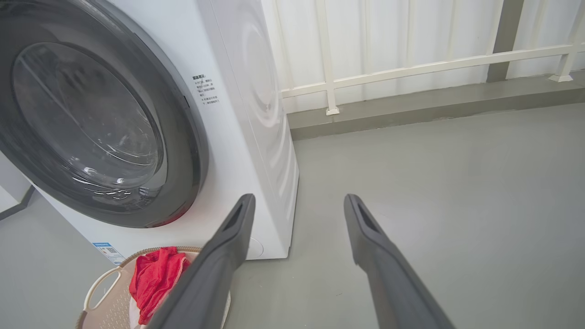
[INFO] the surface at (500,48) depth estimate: 109.3 centimetres
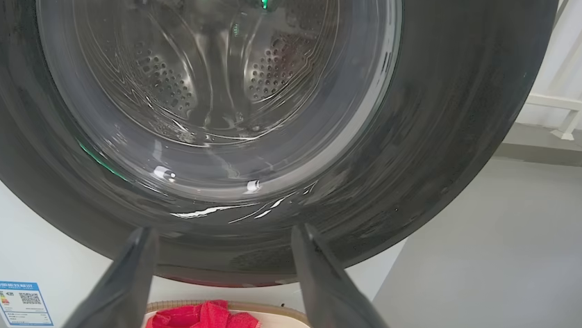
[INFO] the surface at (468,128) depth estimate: 35.9 centimetres
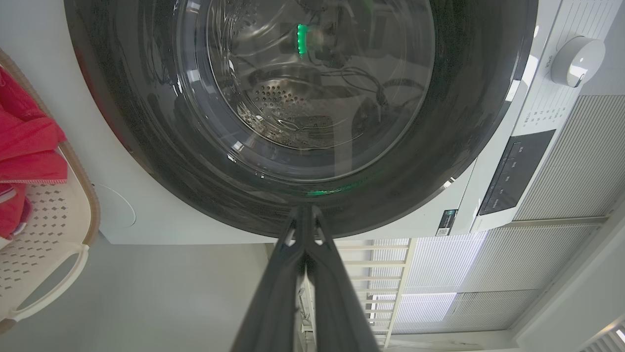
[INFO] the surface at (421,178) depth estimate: 34.2 centimetres
